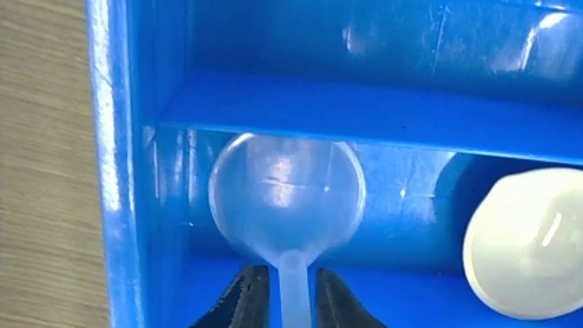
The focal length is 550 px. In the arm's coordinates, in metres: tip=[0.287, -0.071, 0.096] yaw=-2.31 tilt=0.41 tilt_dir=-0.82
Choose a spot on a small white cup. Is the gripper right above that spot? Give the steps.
Small white cup: at (546, 245)
Where the gripper would land: (285, 165)
Offset right in the image: about 0.104 m
Offset up in the image: about -0.026 m
Image right, in the arm's axes = (cos(yaw), sin(yaw)) = (cos(-2.31), sin(-2.31)) = (-0.674, -0.739)
Image up, in the arm's axes = (-sin(yaw), cos(yaw)) = (0.739, -0.674)
Move = offset right * image right + offset up * image up = 0.104 * (-0.674, -0.739) + (-0.026) * (0.739, -0.674) = (-0.089, -0.059) m
New position = tip + move = (0.287, -0.071) + (-0.089, -0.059) = (0.198, -0.130) m
Length of the move = sqrt((-0.089)^2 + (-0.059)^2) = 0.107 m
Lined up (within 0.02 m)? 0.107 >= 0.02, so no
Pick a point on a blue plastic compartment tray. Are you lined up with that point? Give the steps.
Blue plastic compartment tray: at (472, 28)
Where the gripper would land: (285, 165)
Offset right in the image: about 0.068 m
Offset up in the image: about 0.054 m
Image right, in the arm's axes = (cos(yaw), sin(yaw)) = (cos(-2.31), sin(-2.31)) = (-0.674, -0.739)
Image up, in the arm's axes = (-sin(yaw), cos(yaw)) = (0.739, -0.674)
Move = offset right * image right + offset up * image up = 0.068 * (-0.674, -0.739) + 0.054 * (0.739, -0.674) = (-0.006, -0.087) m
New position = tip + move = (0.287, -0.071) + (-0.006, -0.087) = (0.281, -0.158) m
Length of the move = sqrt((-0.006)^2 + (-0.087)^2) = 0.087 m
Lined up (within 0.02 m)? 0.087 >= 0.02, so no
